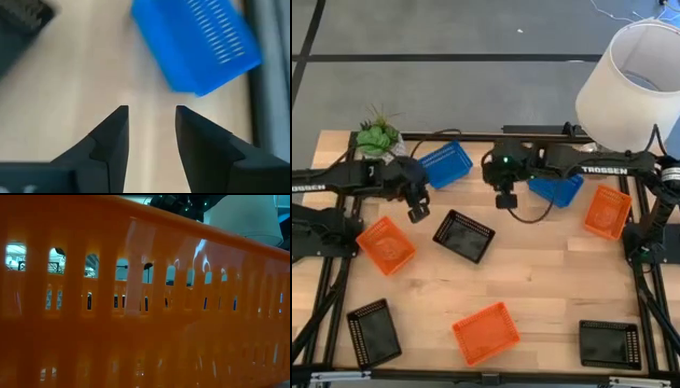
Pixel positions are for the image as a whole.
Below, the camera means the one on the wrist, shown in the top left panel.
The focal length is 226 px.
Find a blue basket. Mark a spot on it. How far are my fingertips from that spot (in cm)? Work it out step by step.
Where the fingertips would meet: pixel (147, 123), depth ≈ 10.9 cm
Blue basket: pixel (197, 25), depth ≈ 32.0 cm
Ahead = object depth − fingertip depth = 32.0 − 10.9 = 21.1 cm
Right of the fingertips ≈ 9.3 cm
Down from the fingertips ≈ -10.3 cm
Distance = √(ahead² + right² + down²) = √(21.1² + 9.3² + (-10.3)²) = 25.3 cm
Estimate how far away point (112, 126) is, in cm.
8.4
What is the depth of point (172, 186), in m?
0.26
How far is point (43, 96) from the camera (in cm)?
23.3
